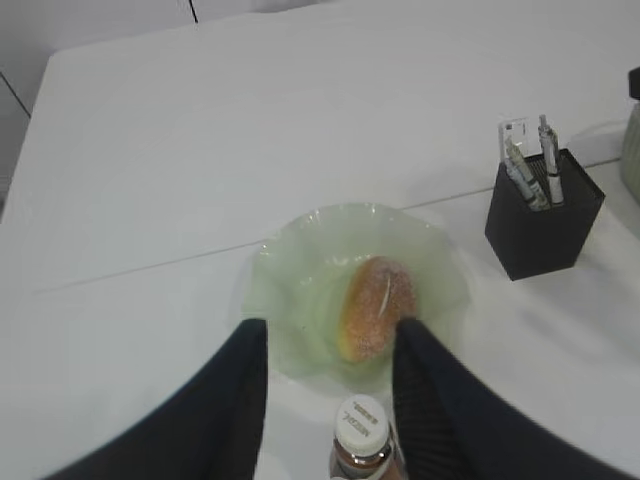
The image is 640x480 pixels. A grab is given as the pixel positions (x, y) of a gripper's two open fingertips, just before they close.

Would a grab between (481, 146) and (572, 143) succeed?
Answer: Yes

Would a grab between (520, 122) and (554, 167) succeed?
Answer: Yes

